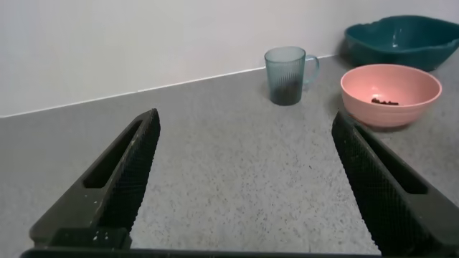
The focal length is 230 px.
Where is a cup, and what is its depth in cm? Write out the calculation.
Pixel: (284, 89)
Edges: (290, 46), (297, 102)
Size in pixels = √((297 - 290)² + (102 - 46)²) = 56 px
Actual size ≈ 12.4 cm
Distance from the camera = focal length · actual size / size in pixels = 230 · 12.4 / 56 = 50.9 cm
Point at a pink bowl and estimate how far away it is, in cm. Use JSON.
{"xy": [402, 84], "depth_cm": 43.6}
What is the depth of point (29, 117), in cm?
71.3
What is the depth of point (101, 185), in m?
0.078
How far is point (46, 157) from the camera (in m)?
0.531
